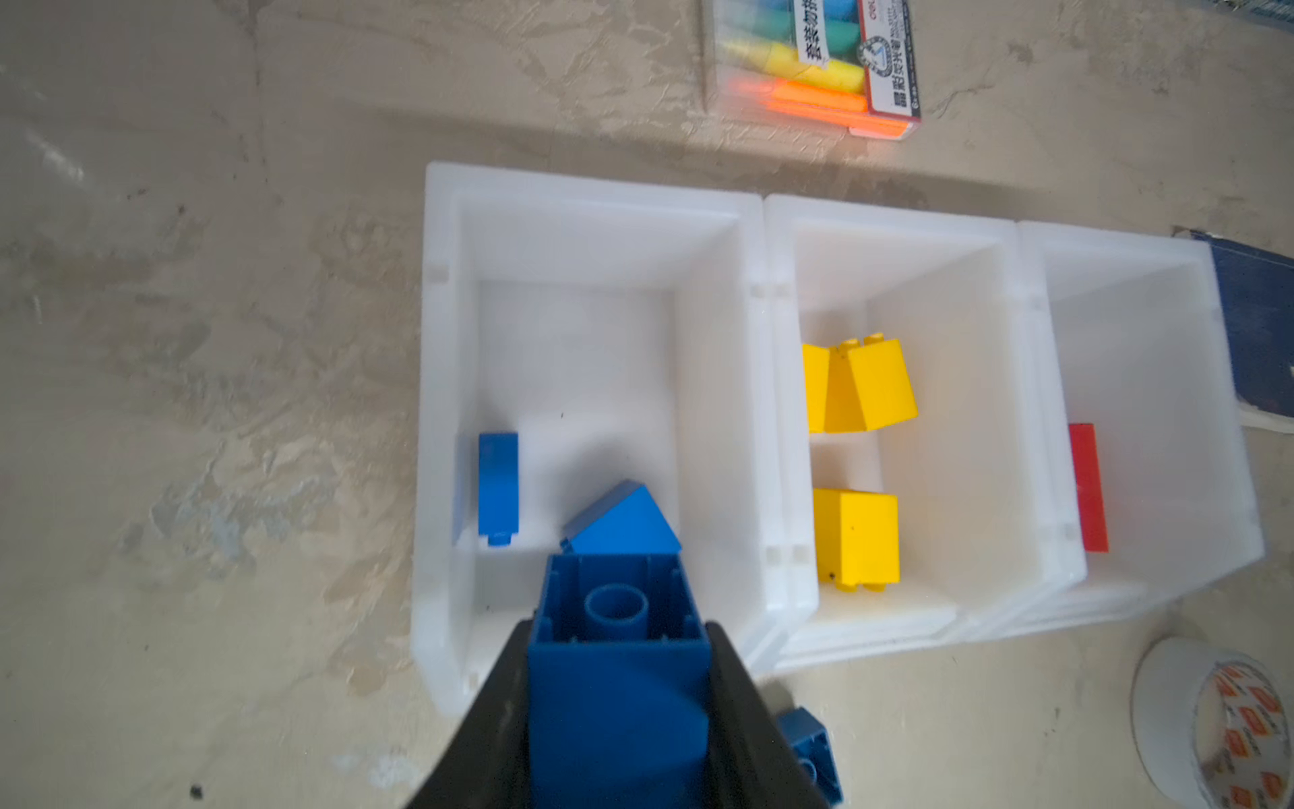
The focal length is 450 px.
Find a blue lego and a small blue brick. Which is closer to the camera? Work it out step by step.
Blue lego: at (617, 652), depth: about 7.6 cm
Small blue brick: at (496, 495), depth: about 18.2 cm
Compare the depths: 7.6 < 18.2
Answer: blue lego
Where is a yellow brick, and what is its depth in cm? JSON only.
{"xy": [815, 355], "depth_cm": 21.8}
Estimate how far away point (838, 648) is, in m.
0.203
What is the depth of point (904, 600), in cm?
21.1
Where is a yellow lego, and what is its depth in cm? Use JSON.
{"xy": [856, 518], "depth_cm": 21.4}
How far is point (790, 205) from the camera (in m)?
0.172
